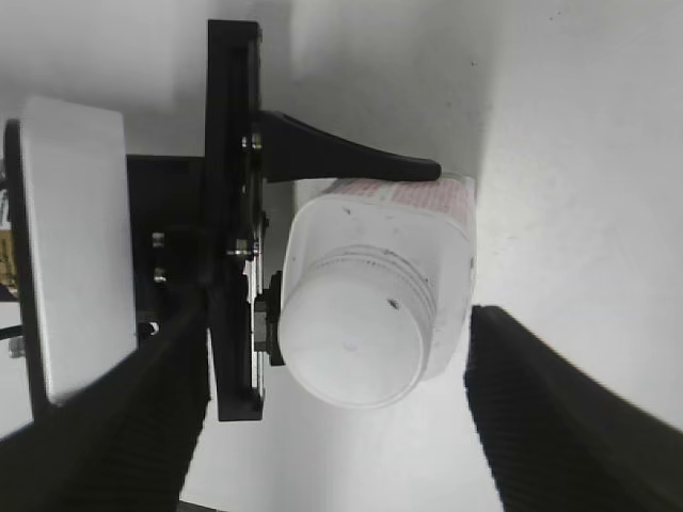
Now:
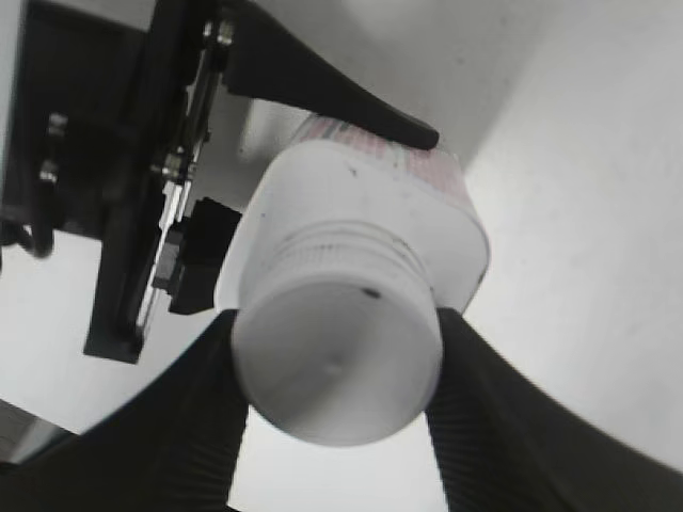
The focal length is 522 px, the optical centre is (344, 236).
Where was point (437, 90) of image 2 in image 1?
[436, 131]
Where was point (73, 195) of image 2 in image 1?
[180, 288]
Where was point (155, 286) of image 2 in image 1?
[257, 350]
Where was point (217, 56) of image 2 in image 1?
[254, 159]
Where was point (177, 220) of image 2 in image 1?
[259, 292]
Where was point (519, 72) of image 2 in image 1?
[497, 95]
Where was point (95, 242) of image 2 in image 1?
hidden
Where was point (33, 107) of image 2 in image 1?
[141, 233]
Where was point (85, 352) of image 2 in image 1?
[220, 419]
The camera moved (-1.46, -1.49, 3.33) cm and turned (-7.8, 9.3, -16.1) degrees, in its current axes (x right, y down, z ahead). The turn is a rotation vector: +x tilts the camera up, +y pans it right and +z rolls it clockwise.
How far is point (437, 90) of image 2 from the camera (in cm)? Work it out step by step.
Match in image 1: (436, 131)
Lens distortion: small
Without the rotation = (436, 131) rotated by (7.8, -9.3, 16.1) degrees = (389, 77)
Parallax in x = 389 - 437 = -48 px
Pixels from centre = 389 - 344 = 45 px
Depth = (focal length * move right - pixels from centre * move ahead) / parallax = (522 * (-1.46) - 45 * 3.33) / (-48) = (-762.12 - 149.85) / (-48) = -911.97 / (-48) = 19.0 cm
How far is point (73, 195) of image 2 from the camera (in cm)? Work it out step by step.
Match in image 1: (180, 288)
Lens distortion: small
Without the rotation = (180, 288) rotated by (7.8, -9.3, 16.1) degrees = (83, 155)
Parallax in y = 155 - 195 = -40 px
Pixels from centre = 155 - 236 = -81 px
Depth = (focal length * move down - pixels from centre * move ahead) / parallax = (522 * (-1.49) - (-81) * 3.33) / (-40) = (-777.78 - (-269.73)) / (-40) = -508.05 / (-40) = 12.7 cm
